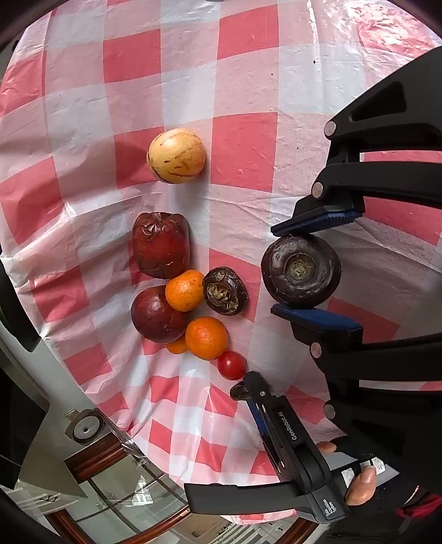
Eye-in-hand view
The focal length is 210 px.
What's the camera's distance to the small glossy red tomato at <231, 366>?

~19.9cm.

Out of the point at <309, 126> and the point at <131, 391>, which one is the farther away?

The point at <131, 391>.

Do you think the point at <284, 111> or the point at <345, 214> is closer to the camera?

The point at <345, 214>.

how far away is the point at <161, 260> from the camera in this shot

~17.1cm.

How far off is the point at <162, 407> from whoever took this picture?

~29.7cm.

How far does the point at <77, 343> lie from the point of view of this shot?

~17.7cm.

